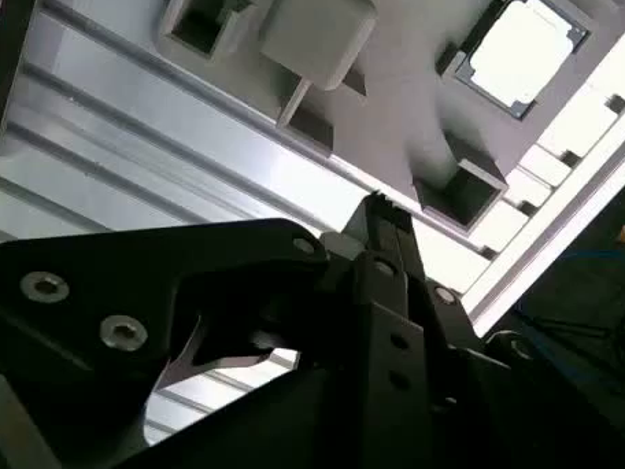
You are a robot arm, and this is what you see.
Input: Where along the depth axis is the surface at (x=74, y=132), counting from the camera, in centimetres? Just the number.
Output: 33.7
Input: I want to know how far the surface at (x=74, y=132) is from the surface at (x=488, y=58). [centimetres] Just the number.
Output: 24.4
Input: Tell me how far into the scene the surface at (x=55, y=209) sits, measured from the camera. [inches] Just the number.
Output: 14.3
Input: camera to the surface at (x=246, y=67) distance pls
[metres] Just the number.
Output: 0.309
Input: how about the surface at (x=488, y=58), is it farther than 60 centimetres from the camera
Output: nope
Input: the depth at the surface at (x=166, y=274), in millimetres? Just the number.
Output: 92
